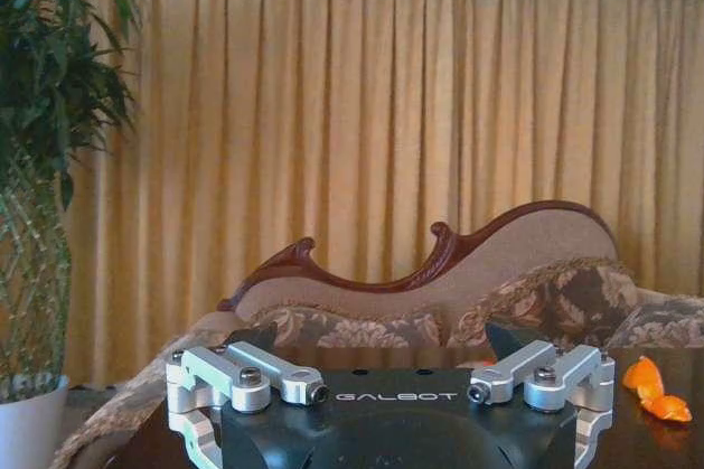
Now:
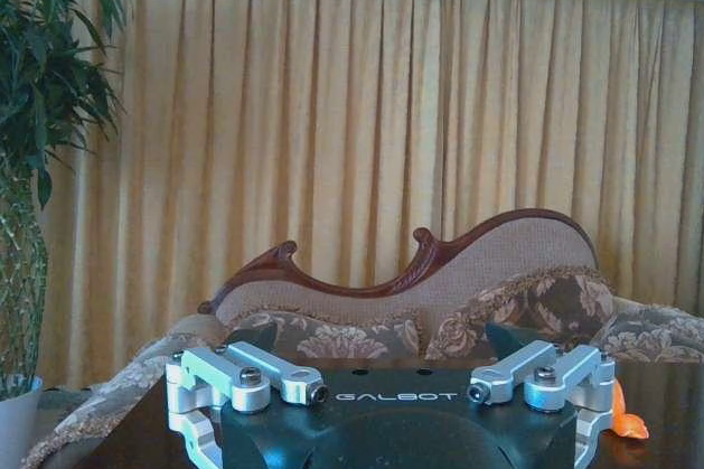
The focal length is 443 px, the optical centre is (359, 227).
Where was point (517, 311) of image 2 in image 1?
[539, 304]
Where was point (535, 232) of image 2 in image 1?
[554, 224]
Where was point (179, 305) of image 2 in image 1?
[199, 303]
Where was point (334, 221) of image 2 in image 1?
[350, 217]
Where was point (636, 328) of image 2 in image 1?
[662, 318]
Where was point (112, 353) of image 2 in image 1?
[136, 350]
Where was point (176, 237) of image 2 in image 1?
[194, 237]
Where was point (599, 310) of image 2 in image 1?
[622, 301]
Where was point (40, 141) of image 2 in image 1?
[62, 144]
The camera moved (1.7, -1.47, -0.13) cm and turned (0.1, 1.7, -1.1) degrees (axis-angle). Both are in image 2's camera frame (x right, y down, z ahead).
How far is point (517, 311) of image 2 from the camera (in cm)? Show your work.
In image 1: (539, 304)
Lens distortion: small
With the camera's turn undone = (539, 304) rotated by (-0.1, -1.7, 1.1) degrees = (522, 307)
Disparity in x = 522 - 517 = 5 px, too small to triangulate
Depth by eye: about 160.7 cm
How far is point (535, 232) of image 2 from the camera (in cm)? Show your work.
In image 1: (554, 224)
Lens distortion: small
With the camera's turn undone = (554, 224) rotated by (-0.1, -1.7, 1.1) degrees = (539, 228)
Disparity in x = 539 - 535 = 4 px, too small to triangulate
Depth by eye: about 187.9 cm
